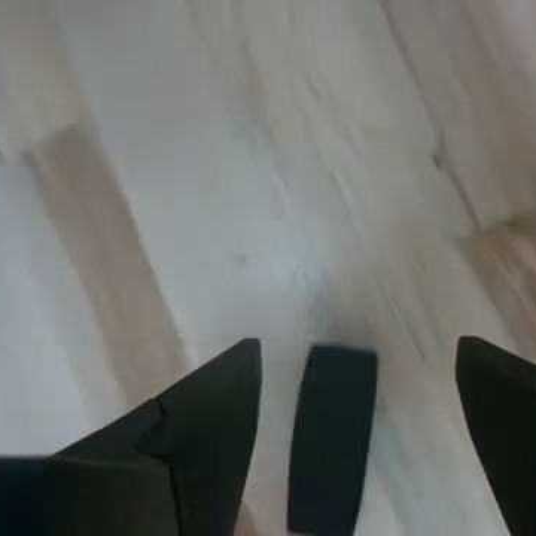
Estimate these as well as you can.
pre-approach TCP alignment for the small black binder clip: left 0.007 m / down 0.036 m
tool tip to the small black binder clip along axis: 0.018 m
